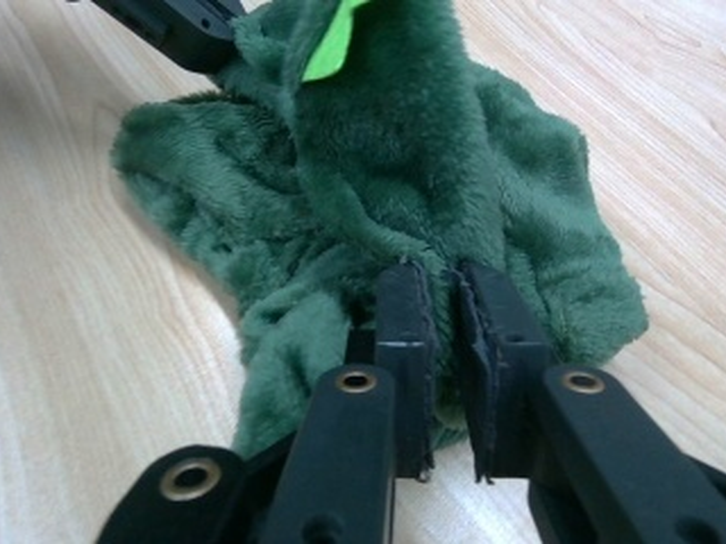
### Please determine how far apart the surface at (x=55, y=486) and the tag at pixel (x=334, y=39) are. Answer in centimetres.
13.2 centimetres

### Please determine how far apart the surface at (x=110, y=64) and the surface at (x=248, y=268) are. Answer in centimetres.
14.6 centimetres

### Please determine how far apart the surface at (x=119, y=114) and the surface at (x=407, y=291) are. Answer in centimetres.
18.2 centimetres

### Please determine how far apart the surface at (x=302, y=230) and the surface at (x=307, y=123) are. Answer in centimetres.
4.3 centimetres

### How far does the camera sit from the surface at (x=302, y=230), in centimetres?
15.6 centimetres

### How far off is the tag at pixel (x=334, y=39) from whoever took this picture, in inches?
4.1 inches

